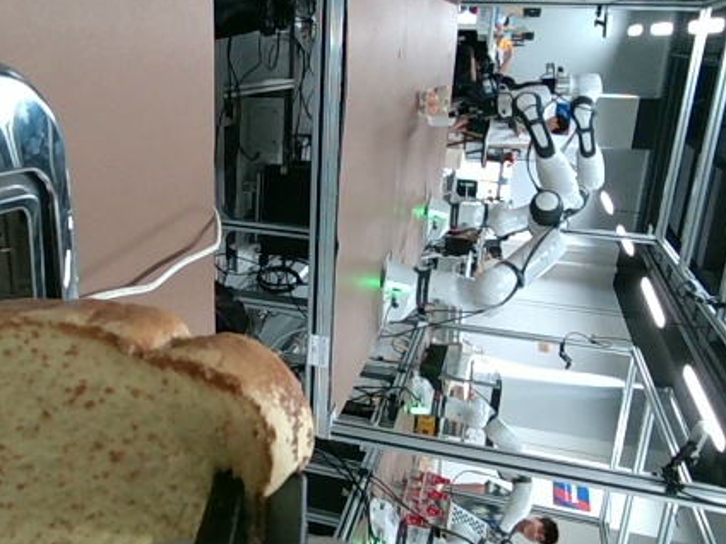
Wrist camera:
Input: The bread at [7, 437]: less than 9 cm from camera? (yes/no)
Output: no
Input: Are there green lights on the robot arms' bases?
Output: Yes, there are.
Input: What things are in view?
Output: There is a slice of bread, a shiny toaster, a white cord, tables, white robot arms, metal frames, ceiling lights and some people.
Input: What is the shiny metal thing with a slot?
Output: It looks like a toaster.
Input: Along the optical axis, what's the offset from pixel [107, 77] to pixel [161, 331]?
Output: -42.1 cm
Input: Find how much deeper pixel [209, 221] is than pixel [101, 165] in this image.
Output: 23.8 cm
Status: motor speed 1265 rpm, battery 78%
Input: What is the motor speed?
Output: 1265 rpm
